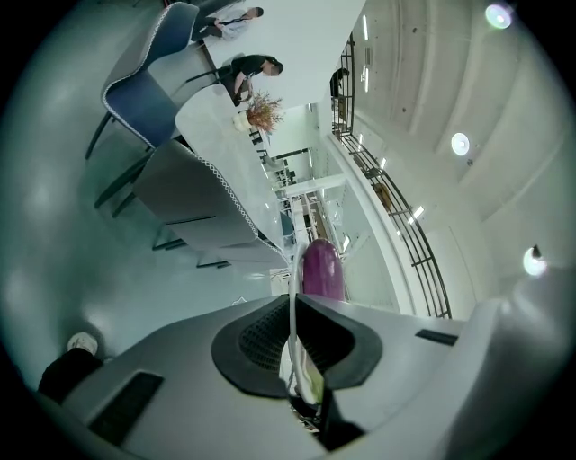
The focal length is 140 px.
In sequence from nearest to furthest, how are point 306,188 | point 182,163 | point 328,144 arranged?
point 182,163 → point 306,188 → point 328,144

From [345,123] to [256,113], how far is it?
5.880 metres

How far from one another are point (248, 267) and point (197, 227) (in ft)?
1.702

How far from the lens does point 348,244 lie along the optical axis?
4.711 meters

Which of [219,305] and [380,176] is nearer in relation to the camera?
[219,305]

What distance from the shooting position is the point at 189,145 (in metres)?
0.286

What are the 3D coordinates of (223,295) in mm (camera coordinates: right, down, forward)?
(-704, 706, 1283)

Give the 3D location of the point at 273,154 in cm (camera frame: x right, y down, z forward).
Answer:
(-82.9, -365.9, 621.0)

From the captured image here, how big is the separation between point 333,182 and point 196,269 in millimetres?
3607

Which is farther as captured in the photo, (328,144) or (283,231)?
(328,144)

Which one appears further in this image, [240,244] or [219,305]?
[219,305]

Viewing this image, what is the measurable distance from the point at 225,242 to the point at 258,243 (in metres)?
0.153

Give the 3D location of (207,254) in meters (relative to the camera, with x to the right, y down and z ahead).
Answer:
(-0.818, 0.256, 1.221)

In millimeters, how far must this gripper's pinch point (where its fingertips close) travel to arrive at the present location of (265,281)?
2653

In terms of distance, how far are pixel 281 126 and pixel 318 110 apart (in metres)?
1.855

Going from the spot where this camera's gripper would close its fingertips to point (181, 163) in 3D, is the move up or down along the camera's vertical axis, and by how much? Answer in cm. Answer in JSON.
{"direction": "up", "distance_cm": 20.2}

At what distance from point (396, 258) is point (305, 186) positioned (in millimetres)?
2795

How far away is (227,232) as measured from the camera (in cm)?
43.1

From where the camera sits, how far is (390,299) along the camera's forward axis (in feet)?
8.959

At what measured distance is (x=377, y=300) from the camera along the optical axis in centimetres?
339.8

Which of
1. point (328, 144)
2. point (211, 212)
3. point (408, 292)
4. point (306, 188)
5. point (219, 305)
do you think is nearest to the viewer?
point (211, 212)

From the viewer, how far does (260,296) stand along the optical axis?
7.063 feet

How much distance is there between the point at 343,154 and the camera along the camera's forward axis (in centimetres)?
386.4

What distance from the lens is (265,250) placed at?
627 mm

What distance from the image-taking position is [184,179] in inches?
10.64

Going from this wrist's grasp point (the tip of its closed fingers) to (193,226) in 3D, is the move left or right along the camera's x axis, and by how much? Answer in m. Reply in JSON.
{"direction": "left", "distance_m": 0.350}

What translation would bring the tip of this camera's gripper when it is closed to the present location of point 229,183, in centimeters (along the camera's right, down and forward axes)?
(-24.1, -23.0, 38.0)
